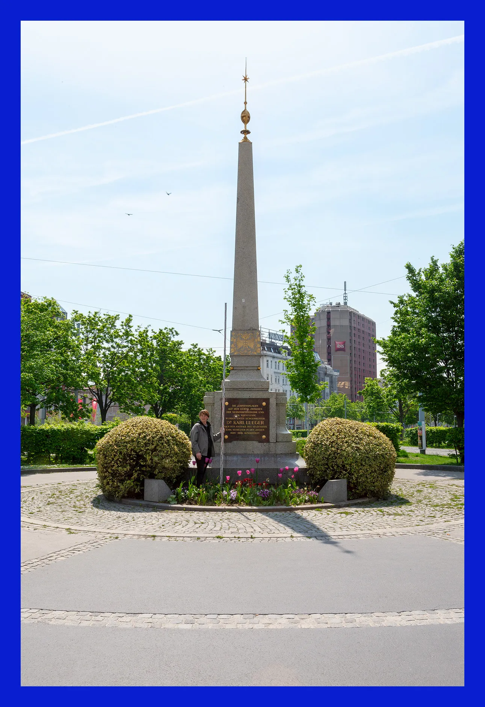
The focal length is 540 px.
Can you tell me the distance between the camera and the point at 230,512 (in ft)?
33.1

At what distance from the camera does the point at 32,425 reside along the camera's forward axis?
73.1ft

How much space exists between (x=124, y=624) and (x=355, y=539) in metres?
4.19

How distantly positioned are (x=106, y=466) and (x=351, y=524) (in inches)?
207

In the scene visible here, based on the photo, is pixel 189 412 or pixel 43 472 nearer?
pixel 43 472

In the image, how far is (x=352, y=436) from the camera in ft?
38.6

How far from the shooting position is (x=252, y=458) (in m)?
12.5

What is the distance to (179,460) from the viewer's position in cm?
1145

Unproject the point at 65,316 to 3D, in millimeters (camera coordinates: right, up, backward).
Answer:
(-12528, 2652, -38375)

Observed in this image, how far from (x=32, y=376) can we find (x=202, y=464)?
39.8 ft

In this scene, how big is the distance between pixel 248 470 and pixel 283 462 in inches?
37.4

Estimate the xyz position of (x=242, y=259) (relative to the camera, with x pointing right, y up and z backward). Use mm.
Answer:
(-10, 2475, -14281)

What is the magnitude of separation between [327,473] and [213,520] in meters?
3.29

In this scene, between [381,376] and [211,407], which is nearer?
[211,407]

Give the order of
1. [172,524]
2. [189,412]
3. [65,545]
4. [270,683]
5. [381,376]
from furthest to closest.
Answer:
1. [189,412]
2. [381,376]
3. [172,524]
4. [65,545]
5. [270,683]

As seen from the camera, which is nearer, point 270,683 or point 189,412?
point 270,683

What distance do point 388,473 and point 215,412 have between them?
4296 mm

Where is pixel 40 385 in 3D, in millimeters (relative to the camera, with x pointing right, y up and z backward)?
(-9284, -1478, -24891)

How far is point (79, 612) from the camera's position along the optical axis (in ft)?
16.0

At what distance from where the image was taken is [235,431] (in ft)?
42.5

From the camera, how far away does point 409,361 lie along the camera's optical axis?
2208cm

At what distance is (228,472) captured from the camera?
39.2 ft

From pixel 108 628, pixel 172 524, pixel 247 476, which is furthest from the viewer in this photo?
pixel 247 476
